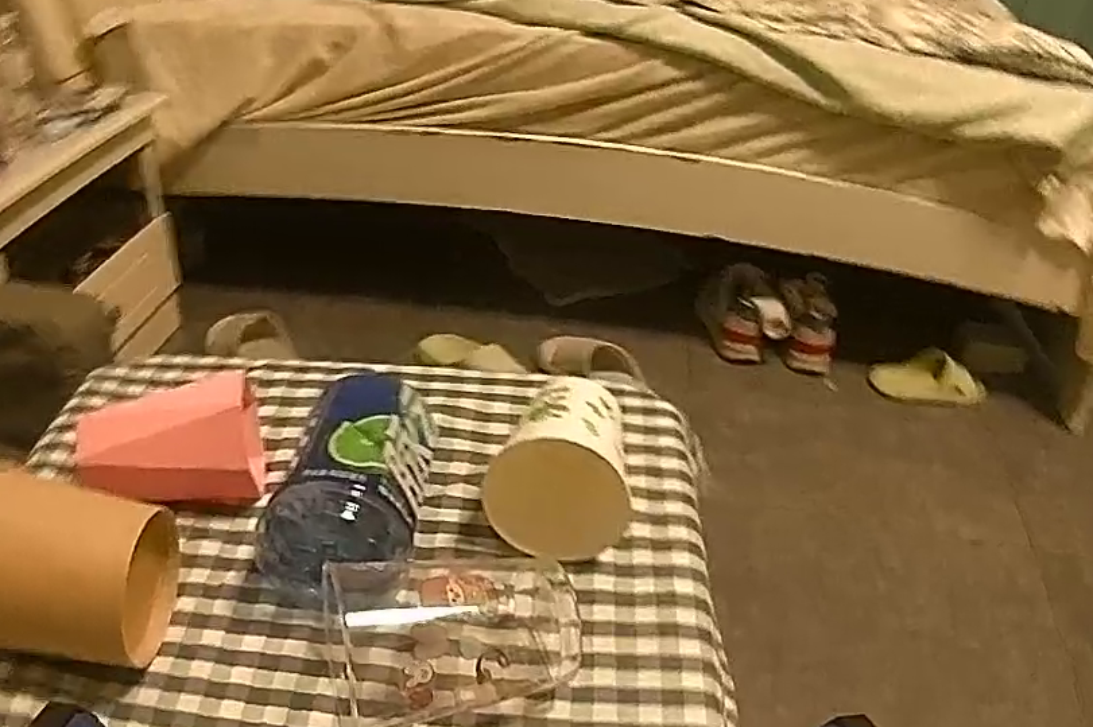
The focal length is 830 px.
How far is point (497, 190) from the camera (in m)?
1.332
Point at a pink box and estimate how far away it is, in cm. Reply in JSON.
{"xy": [188, 442], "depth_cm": 40.8}
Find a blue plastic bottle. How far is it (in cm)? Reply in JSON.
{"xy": [352, 497], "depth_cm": 35.9}
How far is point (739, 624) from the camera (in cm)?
102.1
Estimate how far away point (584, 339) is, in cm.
141.4
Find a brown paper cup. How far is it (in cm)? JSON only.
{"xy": [68, 570], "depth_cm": 31.4}
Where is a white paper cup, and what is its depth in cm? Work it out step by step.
Position in the image: (554, 485)
Edge pixels: (487, 469), (626, 469)
Size in pixels = 626 - 487 = 139 px
Physical size ≈ 6.5 cm
Distance from the camera = focal length · physical size / size in pixels = 830 · 6.5 / 139 = 38.8 cm
